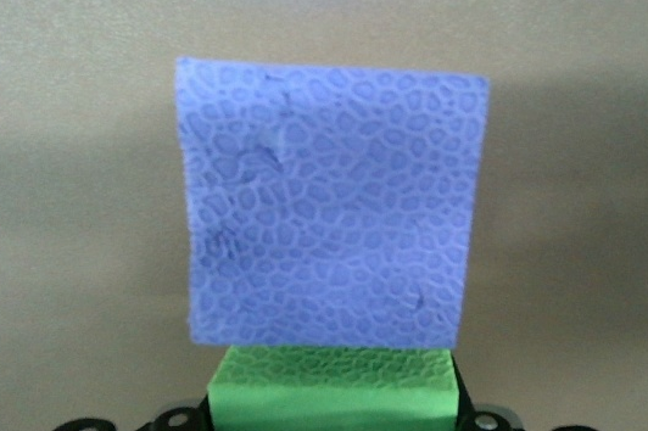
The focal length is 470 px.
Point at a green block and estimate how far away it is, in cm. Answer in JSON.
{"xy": [334, 426], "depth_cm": 11.1}
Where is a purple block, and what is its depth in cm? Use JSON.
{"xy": [329, 207], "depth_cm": 9.2}
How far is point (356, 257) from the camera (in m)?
0.095
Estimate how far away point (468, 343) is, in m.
0.174
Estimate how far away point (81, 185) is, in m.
0.150
